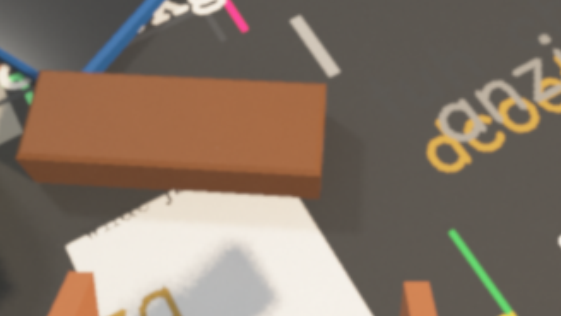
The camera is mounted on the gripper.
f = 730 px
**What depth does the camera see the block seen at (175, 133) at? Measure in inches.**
8.4

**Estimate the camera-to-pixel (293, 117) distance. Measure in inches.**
8.4

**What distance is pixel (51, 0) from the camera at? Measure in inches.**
9.9

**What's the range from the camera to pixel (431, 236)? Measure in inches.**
8.6

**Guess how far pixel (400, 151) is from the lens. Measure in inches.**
9.1

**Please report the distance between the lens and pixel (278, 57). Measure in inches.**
9.7

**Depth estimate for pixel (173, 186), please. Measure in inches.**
8.8

